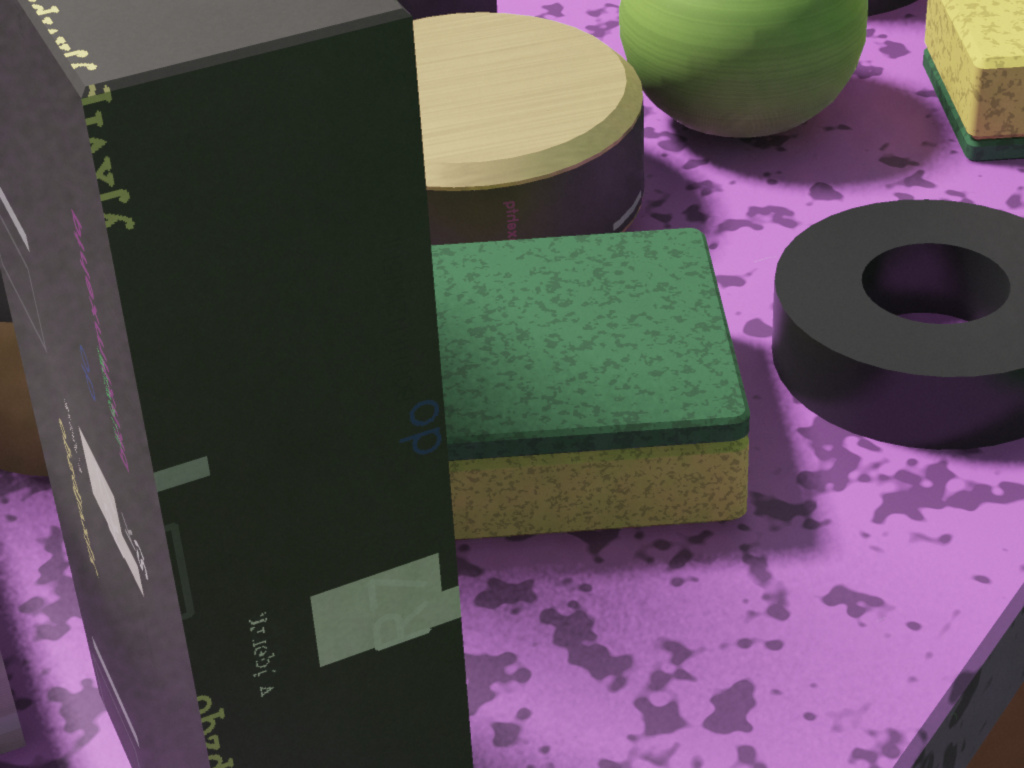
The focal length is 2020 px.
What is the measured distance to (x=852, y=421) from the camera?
0.428 meters

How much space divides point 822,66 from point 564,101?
7.0cm

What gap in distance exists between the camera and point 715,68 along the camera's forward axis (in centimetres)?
49.9

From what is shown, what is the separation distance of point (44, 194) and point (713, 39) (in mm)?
276

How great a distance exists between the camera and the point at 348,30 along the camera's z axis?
21.4cm

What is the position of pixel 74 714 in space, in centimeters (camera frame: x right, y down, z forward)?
(-8.1, 6.1, 37.3)

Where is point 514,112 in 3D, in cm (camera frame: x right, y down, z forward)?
(0.1, -6.4, 47.8)

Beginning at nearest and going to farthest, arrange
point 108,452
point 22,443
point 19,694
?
point 108,452 → point 19,694 → point 22,443

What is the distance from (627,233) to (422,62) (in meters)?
0.086

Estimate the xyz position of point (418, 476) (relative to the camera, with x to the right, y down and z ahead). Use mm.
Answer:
(-12, 12, 252)

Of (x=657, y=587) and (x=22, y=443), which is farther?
(x=22, y=443)

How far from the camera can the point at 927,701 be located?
0.366 meters

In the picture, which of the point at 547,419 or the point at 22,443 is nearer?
the point at 547,419

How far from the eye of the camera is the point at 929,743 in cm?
36.1

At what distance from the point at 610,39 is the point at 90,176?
384 millimetres

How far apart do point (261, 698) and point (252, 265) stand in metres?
0.065

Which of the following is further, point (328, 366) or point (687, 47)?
point (687, 47)

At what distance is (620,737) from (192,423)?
6.01 inches

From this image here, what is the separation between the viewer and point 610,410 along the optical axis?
39.5 cm

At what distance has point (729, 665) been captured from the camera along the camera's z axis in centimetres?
37.5

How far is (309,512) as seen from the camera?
0.812ft

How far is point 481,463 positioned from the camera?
395mm

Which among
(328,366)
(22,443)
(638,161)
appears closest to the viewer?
(328,366)
